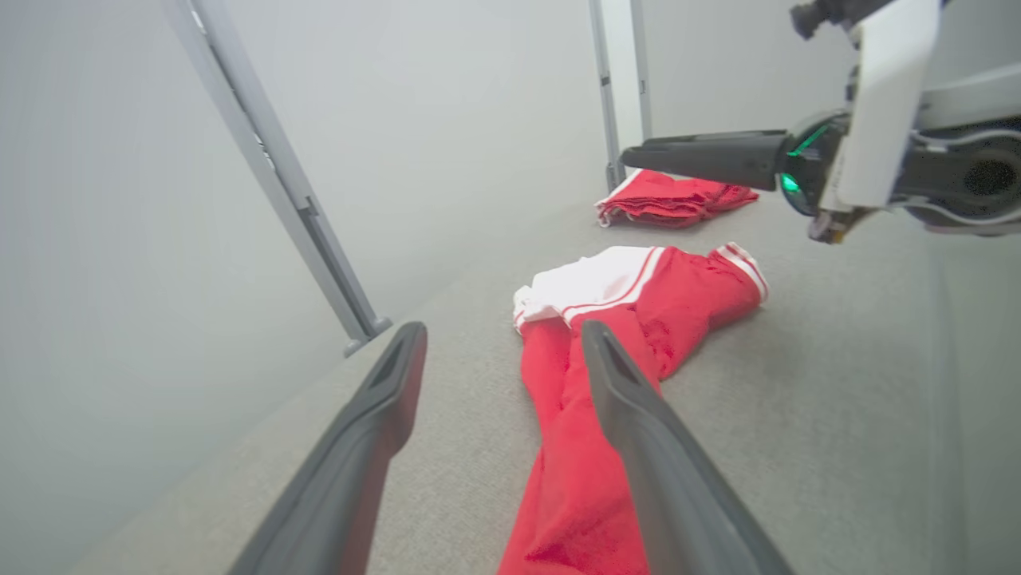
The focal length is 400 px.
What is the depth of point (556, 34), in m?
1.01
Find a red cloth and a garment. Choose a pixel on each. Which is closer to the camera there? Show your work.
Red cloth: at (660, 200), depth ≈ 48.0 cm
Garment: at (660, 292), depth ≈ 33.2 cm
Compare the depths: 33.2 < 48.0
Closer: garment
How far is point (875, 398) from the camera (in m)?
0.25
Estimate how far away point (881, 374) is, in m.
0.26
